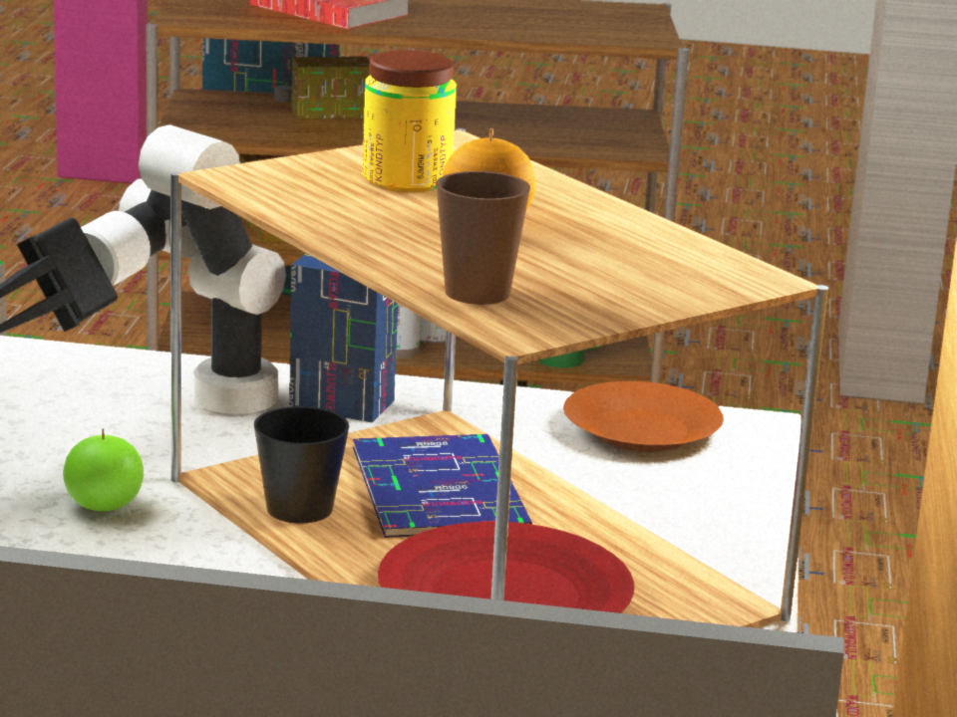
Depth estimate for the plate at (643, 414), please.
2.25m.

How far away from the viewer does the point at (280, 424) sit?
2.01m.

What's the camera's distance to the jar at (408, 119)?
1.91m.

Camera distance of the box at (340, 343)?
2.19m.

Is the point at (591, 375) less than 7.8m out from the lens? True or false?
True.

